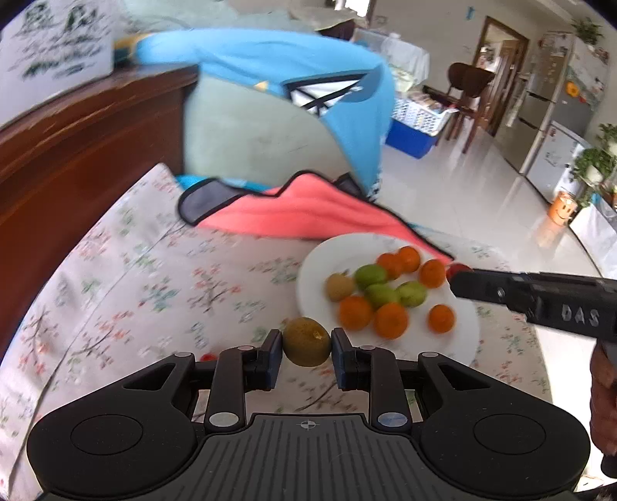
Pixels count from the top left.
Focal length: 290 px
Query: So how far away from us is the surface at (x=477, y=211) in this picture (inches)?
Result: 52.0 inches
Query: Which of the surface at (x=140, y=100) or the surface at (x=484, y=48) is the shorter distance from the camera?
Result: the surface at (x=140, y=100)
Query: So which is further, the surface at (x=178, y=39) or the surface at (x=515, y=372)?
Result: the surface at (x=178, y=39)
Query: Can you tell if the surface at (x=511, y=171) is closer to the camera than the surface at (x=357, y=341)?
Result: no
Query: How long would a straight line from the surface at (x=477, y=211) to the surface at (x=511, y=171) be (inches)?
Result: 66.2 inches
